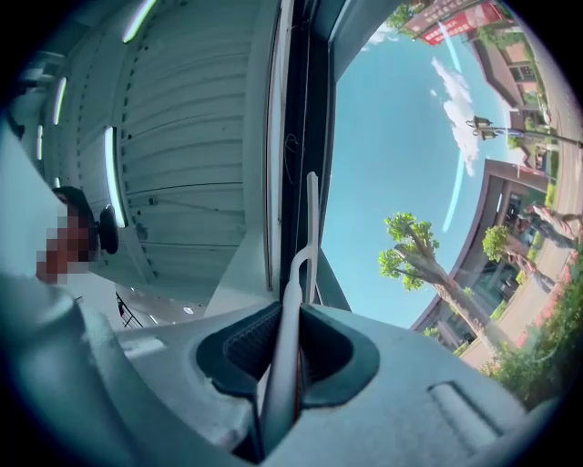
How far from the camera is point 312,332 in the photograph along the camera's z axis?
0.279 feet

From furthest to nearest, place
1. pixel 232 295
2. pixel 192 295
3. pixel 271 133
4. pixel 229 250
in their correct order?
pixel 192 295, pixel 229 250, pixel 232 295, pixel 271 133

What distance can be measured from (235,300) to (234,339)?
0.415 metres

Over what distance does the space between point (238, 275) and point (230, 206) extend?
3.368ft

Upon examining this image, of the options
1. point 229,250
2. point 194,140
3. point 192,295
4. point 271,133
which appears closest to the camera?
point 271,133

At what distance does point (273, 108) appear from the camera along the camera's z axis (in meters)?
0.239

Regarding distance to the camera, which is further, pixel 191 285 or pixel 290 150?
pixel 191 285

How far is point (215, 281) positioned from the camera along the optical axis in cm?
170.5

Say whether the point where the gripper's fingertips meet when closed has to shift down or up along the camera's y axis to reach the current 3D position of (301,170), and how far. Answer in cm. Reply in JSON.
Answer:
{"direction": "up", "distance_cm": 19.7}

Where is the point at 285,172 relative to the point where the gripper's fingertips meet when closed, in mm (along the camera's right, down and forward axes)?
(-10, -201, 202)

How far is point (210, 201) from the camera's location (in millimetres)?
1288

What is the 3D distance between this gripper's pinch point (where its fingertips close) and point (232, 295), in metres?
0.398

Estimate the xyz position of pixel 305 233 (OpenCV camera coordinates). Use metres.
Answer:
(0.033, -0.005, 0.360)

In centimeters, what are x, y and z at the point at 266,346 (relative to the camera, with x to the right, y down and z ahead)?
(-1.8, 7.7, 8.1)

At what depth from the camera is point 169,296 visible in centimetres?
183.6

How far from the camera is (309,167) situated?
0.979 ft

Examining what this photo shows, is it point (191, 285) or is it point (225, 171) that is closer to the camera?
point (225, 171)

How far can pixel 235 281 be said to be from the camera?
1.601 feet

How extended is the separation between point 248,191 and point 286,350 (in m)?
1.199

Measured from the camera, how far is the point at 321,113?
0.251 m

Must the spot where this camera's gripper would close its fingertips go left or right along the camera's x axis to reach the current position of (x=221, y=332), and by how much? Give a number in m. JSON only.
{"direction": "left", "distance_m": 0.030}

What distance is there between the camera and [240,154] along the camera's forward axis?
1132 millimetres

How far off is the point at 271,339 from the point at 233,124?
1.525m

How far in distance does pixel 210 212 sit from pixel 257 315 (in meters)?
1.547

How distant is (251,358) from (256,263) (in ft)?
1.811

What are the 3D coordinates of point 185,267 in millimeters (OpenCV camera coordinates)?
(-1482, 439, 1605)

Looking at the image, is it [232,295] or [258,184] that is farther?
[258,184]
